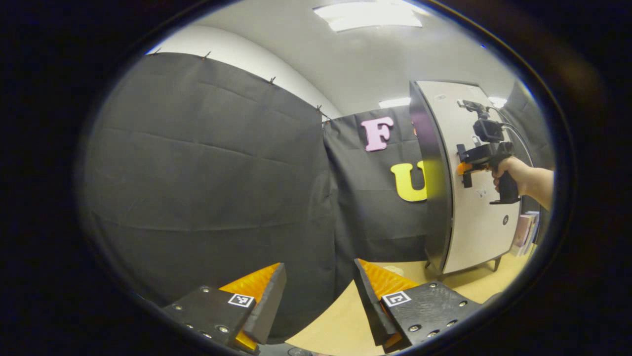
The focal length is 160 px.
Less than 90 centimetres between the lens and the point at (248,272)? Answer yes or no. yes
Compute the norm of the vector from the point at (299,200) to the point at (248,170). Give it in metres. 0.408 metres
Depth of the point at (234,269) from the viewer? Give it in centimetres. 52.6 centimetres
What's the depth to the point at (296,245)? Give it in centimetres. 87.3 centimetres
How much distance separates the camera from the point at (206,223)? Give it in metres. 0.497 metres
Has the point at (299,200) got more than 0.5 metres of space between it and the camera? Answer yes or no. yes
